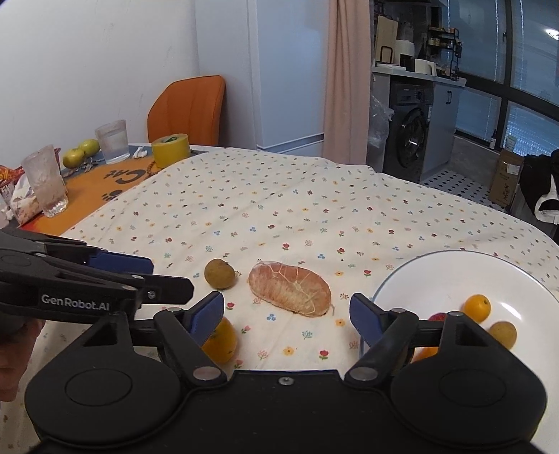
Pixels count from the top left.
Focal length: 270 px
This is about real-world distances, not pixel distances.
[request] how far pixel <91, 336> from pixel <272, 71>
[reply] approx. 38.9 inches
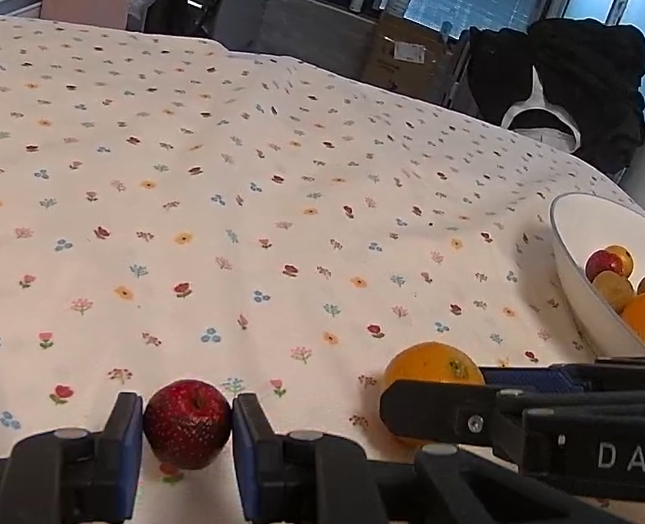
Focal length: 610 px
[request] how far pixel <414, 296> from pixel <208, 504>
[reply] approx. 6.3 inches
